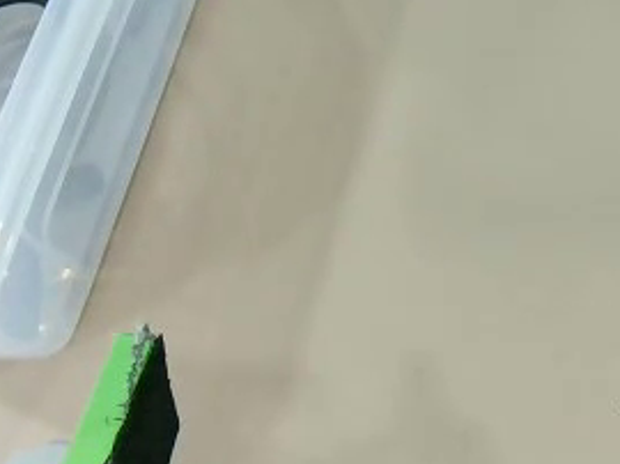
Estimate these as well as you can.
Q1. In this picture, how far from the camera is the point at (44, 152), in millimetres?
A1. 313 mm, roughly.

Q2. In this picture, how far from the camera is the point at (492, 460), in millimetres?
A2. 327 mm, roughly.

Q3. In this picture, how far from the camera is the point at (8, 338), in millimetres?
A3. 343 mm, roughly.

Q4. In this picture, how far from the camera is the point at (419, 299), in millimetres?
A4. 353 mm, roughly.

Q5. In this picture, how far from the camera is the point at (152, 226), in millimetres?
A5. 401 mm, roughly.

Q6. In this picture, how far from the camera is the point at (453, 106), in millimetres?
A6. 370 mm, roughly.

